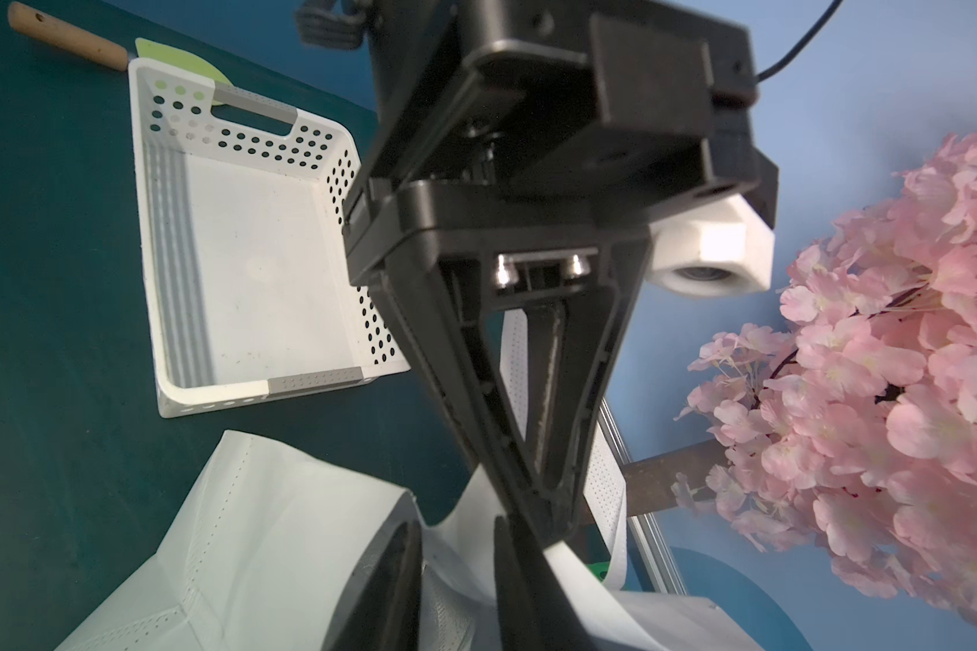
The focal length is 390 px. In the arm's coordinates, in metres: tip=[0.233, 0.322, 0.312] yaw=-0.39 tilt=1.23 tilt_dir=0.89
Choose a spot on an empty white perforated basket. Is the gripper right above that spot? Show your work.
Empty white perforated basket: at (313, 380)
Spot straight below the gripper: (472, 551)
Gap right in the picture ~ 0.014 m (as if seen from straight overhead; perspective puts the point's pixel left of the landing spot)
Gap up in the picture ~ 0.146 m
Picture right, in the arm's axes = (cos(yaw), sin(yaw)) = (cos(-0.39), sin(-0.39)) = (0.925, -0.380)
Picture up, in the arm's axes = (-sin(yaw), cos(yaw)) = (0.380, 0.925)
Move = gap right * picture right + gap up * picture up = 0.014 * (0.925, -0.380) + 0.146 * (0.380, 0.925) = (0.068, 0.130) m
Goal = tip + move = (0.233, 0.322) + (0.068, 0.130) = (0.301, 0.452) m
Distance to move = sqrt(0.068**2 + 0.130**2) = 0.147 m
Lined up (within 0.02 m)? 0.147 >= 0.02, so no
